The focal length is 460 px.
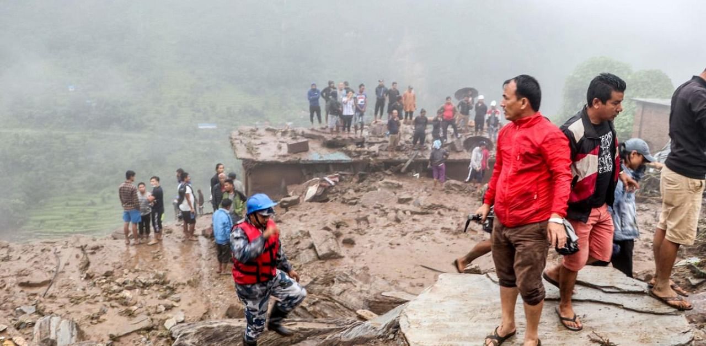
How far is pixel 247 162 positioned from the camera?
1374 cm

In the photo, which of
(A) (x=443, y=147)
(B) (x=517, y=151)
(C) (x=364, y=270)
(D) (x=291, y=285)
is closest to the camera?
(B) (x=517, y=151)

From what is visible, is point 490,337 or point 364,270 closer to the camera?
point 490,337

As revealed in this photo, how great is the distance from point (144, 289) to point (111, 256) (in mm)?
2050

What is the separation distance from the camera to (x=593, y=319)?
325 cm

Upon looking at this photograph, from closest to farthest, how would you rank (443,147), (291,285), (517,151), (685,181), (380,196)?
(517,151) → (685,181) → (291,285) → (380,196) → (443,147)

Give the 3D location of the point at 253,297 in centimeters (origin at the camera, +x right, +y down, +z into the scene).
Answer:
(-85, 107, 389)

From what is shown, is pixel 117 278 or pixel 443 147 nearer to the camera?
pixel 117 278

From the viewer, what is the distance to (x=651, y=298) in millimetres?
3422

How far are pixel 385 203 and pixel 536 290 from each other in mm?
9368

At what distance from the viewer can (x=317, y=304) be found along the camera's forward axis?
5.45 m

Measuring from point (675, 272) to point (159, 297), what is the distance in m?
7.19

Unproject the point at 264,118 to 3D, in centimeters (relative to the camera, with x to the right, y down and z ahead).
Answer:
(-929, -576, 4778)

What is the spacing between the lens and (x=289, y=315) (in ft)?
17.9

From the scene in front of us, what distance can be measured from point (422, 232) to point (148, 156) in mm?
32339

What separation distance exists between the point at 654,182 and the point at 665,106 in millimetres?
12392

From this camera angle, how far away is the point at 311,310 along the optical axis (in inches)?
213

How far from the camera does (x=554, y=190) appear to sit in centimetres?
257

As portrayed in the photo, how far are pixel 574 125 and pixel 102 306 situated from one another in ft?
23.5

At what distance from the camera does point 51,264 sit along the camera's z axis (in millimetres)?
8797

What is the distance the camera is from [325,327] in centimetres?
434

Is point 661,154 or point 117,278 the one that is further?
point 661,154

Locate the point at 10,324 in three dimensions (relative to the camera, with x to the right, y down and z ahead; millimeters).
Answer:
(-4773, 2116, 6340)
